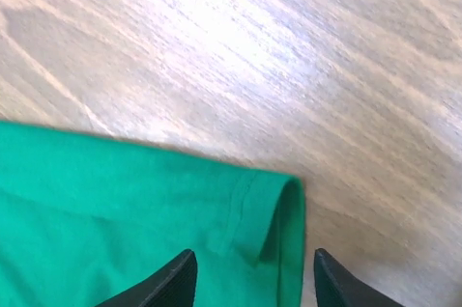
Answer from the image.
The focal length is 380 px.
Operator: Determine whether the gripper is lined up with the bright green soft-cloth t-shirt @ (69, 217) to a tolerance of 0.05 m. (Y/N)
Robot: N
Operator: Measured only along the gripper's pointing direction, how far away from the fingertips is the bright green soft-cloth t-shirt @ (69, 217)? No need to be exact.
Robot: 2 in
